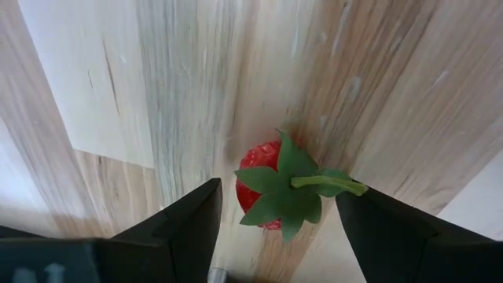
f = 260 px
* **the red strawberry at (260, 185) distance from fingertips:** 0.029 m.
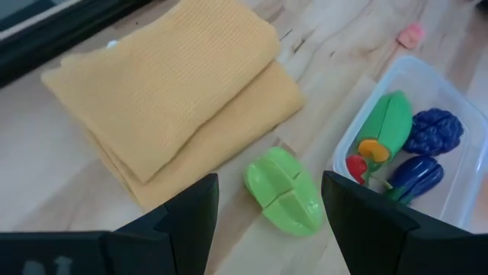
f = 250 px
* **the green toy vegetable at (284, 191) distance from fingertips:** 0.087 m.
